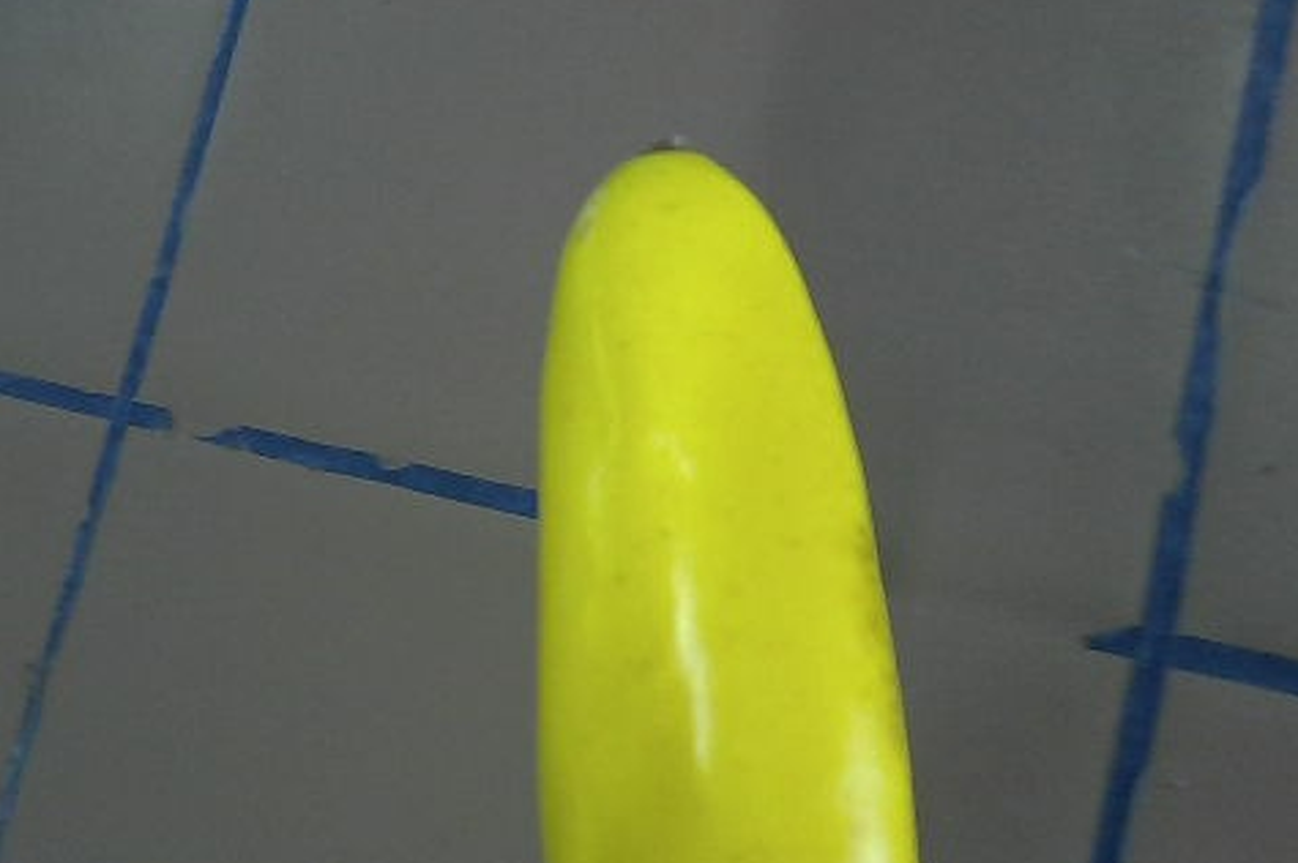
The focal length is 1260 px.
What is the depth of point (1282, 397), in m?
0.368
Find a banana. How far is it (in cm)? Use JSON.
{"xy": [728, 787], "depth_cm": 11.3}
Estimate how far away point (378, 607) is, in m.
0.461
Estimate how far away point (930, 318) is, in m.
0.409
